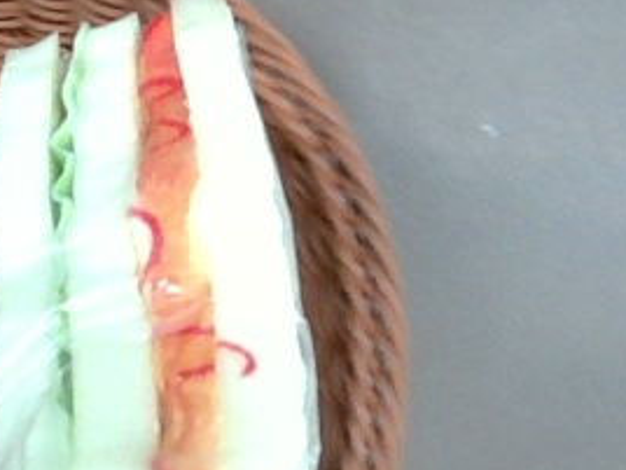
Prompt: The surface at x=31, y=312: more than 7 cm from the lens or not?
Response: yes

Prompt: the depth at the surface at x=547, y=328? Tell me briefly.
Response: 32.8 cm or so.

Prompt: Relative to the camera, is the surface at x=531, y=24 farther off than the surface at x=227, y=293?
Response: yes

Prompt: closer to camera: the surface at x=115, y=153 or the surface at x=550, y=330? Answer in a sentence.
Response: That would be the surface at x=115, y=153.

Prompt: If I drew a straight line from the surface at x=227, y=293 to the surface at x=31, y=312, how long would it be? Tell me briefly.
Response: Looks like 3.1 cm.

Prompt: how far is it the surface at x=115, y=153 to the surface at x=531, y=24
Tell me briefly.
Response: 21.1 cm

